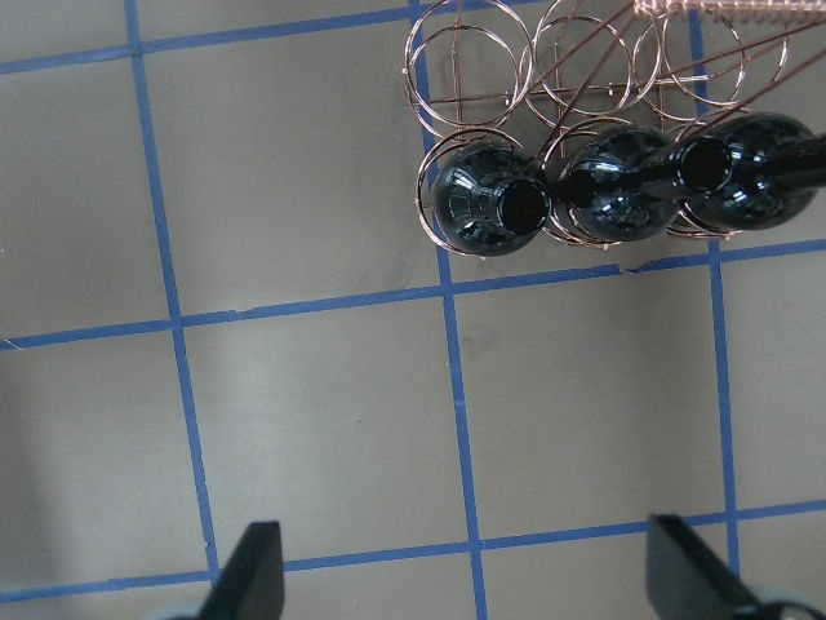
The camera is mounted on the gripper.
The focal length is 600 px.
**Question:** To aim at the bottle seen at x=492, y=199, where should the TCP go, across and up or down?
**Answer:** Right by 24 millimeters, up by 99 millimeters.

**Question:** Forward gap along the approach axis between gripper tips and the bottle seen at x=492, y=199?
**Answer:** Approximately 131 millimeters.

